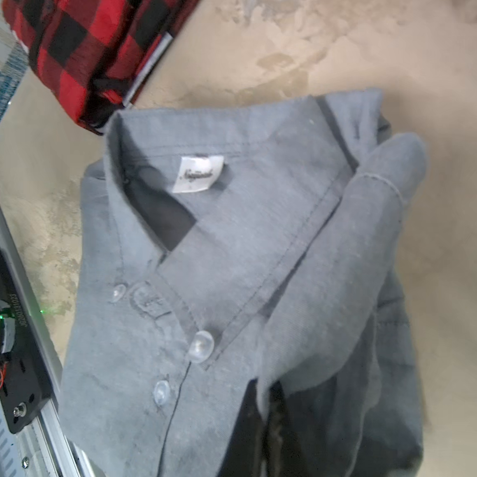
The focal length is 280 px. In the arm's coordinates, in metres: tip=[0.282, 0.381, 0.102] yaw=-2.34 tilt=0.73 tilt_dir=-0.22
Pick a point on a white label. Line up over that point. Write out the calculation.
White label: at (200, 168)
Spot straight below the gripper: (319, 346)
Gap right in the picture ≈ -0.058 m
Gap up in the picture ≈ 0.100 m
Picture right, in the arm's axes = (cos(yaw), sin(yaw)) = (cos(-2.34), sin(-2.34)) = (-0.696, -0.718)
Picture up, in the arm's axes = (-sin(yaw), cos(yaw)) = (0.718, -0.696)
Move = gap right * picture right + gap up * picture up = -0.058 * (-0.696, -0.718) + 0.100 * (0.718, -0.696) = (0.112, -0.028) m
Goal = tip + move = (0.282, 0.381) + (0.112, -0.028) = (0.394, 0.353) m
Length of the move = sqrt(0.112^2 + (-0.028)^2) = 0.115 m
Lined up already (within 0.02 m)? 0.115 >= 0.02, so no
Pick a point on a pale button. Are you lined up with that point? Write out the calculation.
Pale button: at (203, 343)
Spot straight below the gripper: (319, 346)
Gap right in the picture ≈ -0.038 m
Gap up in the picture ≈ 0.011 m
Picture right, in the arm's axes = (cos(yaw), sin(yaw)) = (cos(-2.34), sin(-2.34)) = (-0.696, -0.718)
Picture up, in the arm's axes = (-sin(yaw), cos(yaw)) = (0.718, -0.696)
Move = gap right * picture right + gap up * picture up = -0.038 * (-0.696, -0.718) + 0.011 * (0.718, -0.696) = (0.034, 0.020) m
Goal = tip + move = (0.282, 0.381) + (0.034, 0.020) = (0.316, 0.401) m
Length of the move = sqrt(0.034^2 + 0.020^2) = 0.039 m
Lined up (within 0.02 m)? 0.039 >= 0.02, so no
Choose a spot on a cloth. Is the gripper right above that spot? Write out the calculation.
Cloth: at (257, 261)
Spot straight below the gripper: (319, 346)
Gap right in the picture ≈ -0.012 m
Gap up in the picture ≈ 0.045 m
Picture right, in the arm's axes = (cos(yaw), sin(yaw)) = (cos(-2.34), sin(-2.34)) = (-0.696, -0.718)
Picture up, in the arm's axes = (-sin(yaw), cos(yaw)) = (0.718, -0.696)
Move = gap right * picture right + gap up * picture up = -0.012 * (-0.696, -0.718) + 0.045 * (0.718, -0.696) = (0.041, -0.023) m
Goal = tip + move = (0.282, 0.381) + (0.041, -0.023) = (0.323, 0.358) m
Length of the move = sqrt(0.041^2 + (-0.023)^2) = 0.047 m
Lined up (within 0.02 m)? 0.047 >= 0.02, so no
